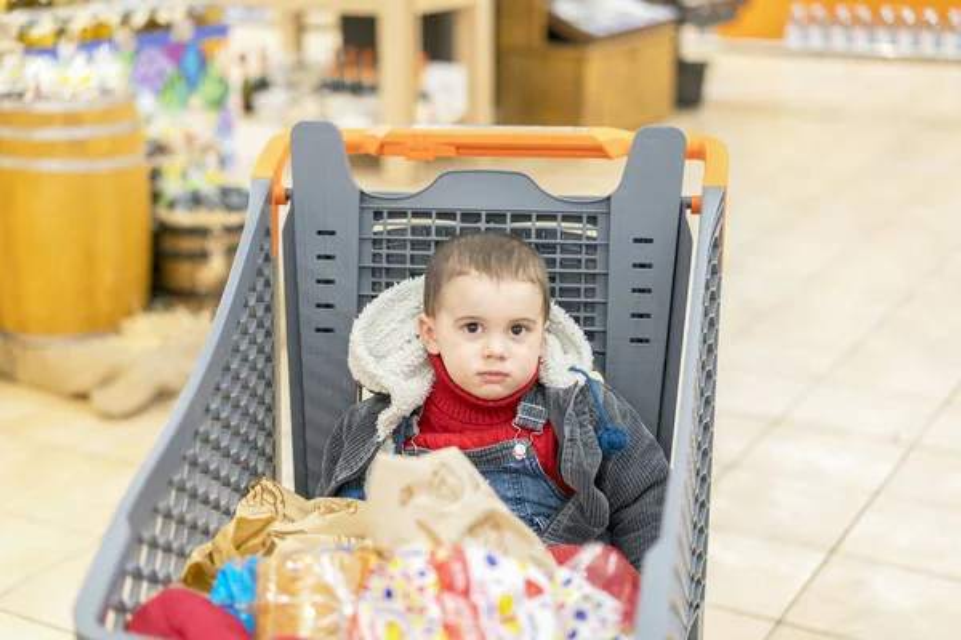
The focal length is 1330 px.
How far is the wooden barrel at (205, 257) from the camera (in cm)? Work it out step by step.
Opposite edges: (200, 209), (200, 307)
Physical size: about 28.1 cm
Size in the image = 307 - 209 = 98 px
Distance from the camera = focal length * physical size / size in the image = 1330 * 28.1 / 98 = 381.4 cm
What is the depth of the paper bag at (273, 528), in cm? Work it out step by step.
Opposite edges: (180, 579), (364, 521)
Physical size: about 24.5 cm
Size in the image = sqrt((364 - 180)^2 + (579 - 521)^2) = 193 px
Distance from the camera = focal length * physical size / size in the image = 1330 * 24.5 / 193 = 168.8 cm
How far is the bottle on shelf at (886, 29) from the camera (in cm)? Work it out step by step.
Opposite edges: (884, 4), (886, 56)
Physical size: about 39.1 cm
Size in the image = sqrt((886 - 884)^2 + (56 - 4)^2) = 52 px
Distance from the camera = focal length * physical size / size in the image = 1330 * 39.1 / 52 = 1000.1 cm
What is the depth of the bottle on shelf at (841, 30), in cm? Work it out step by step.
Opposite edges: (844, 5), (839, 50)
Physical size: about 35.3 cm
Size in the image = sqrt((844 - 839)^2 + (50 - 5)^2) = 45 px
Distance from the camera = focal length * physical size / size in the image = 1330 * 35.3 / 45 = 1043.3 cm
